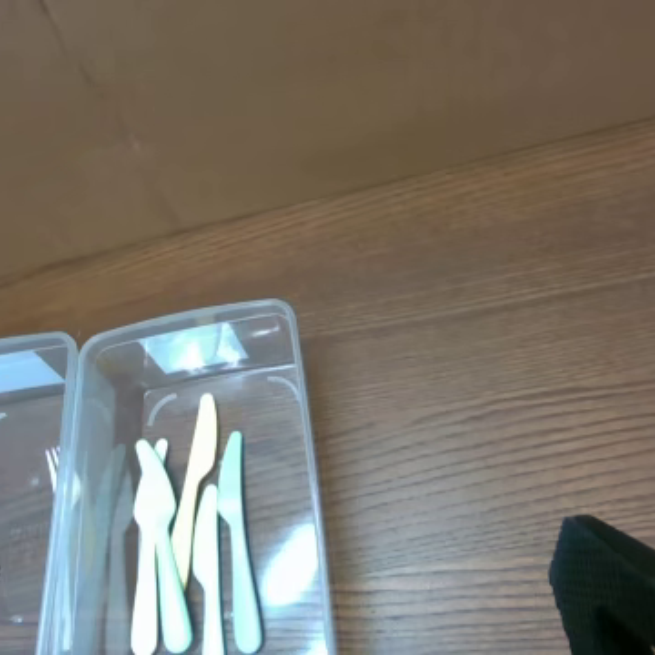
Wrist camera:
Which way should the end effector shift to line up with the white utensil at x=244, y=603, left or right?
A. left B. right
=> A. left
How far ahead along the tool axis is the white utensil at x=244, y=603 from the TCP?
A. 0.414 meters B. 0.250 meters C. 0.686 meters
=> B. 0.250 meters
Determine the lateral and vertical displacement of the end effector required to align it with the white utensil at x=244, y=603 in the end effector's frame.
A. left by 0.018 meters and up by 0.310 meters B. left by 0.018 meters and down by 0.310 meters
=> B. left by 0.018 meters and down by 0.310 meters
